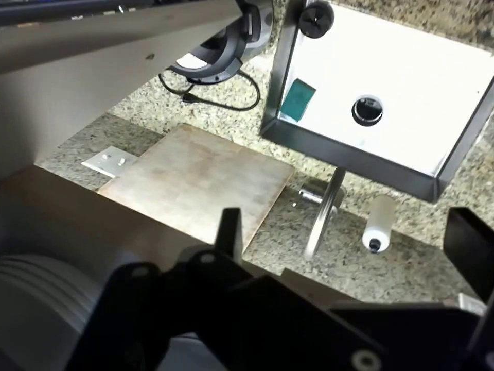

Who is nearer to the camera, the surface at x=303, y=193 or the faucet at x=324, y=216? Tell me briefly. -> Looks like the faucet at x=324, y=216.
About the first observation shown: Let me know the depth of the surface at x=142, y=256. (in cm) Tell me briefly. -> Depth: 45.2 cm.
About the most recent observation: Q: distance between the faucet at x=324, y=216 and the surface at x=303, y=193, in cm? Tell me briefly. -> Best guess: 31.7 cm.
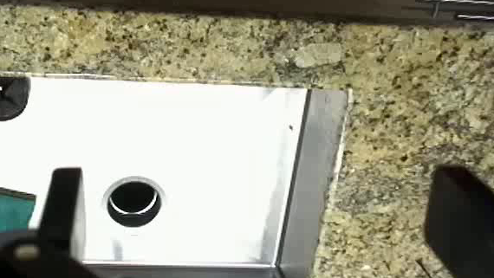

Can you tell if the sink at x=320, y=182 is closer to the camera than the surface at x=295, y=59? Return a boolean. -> false
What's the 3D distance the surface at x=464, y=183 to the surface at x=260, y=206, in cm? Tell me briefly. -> Estimated: 96.4 cm.
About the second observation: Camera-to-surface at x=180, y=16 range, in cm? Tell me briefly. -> The depth is 77.9 cm.
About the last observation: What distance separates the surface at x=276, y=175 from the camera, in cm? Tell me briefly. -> Around 109.4 cm.
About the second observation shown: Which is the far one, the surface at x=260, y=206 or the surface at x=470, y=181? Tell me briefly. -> the surface at x=260, y=206
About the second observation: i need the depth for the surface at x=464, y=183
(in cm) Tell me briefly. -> Roughly 15.7 cm from the viewpoint.
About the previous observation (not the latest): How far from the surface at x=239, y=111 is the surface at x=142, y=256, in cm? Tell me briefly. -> My estimate is 70.7 cm.
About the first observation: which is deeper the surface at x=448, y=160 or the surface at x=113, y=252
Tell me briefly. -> Looks like the surface at x=448, y=160.
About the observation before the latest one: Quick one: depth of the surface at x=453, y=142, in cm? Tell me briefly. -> Around 102.2 cm.
